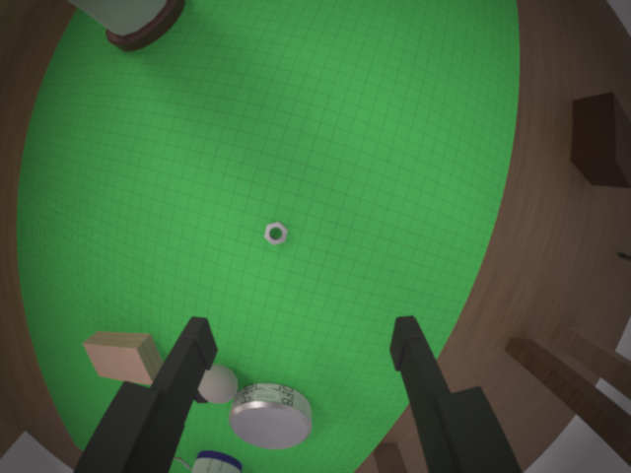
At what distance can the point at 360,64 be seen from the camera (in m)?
0.179

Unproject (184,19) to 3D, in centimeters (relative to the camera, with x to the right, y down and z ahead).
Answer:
(-12.5, -20.9, 15.8)

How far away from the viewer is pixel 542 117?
0.850m

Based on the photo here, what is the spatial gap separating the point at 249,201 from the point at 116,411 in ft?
0.548

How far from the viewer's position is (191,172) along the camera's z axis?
0.188 m

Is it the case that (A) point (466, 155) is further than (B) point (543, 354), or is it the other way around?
(B) point (543, 354)

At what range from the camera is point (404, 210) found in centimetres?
20.3

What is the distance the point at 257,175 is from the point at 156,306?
15.9cm

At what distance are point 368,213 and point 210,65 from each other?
0.187m

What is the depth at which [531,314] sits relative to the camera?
1.047 m

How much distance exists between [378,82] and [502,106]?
141mm

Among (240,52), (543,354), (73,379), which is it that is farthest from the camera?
(543,354)

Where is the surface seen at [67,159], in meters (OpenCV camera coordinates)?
(-0.267, -0.083, 0.172)

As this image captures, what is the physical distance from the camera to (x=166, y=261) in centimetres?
19.9

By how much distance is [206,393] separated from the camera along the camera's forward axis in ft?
0.599

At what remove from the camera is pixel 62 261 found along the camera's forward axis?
0.627 ft

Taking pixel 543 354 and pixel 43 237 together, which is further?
pixel 543 354
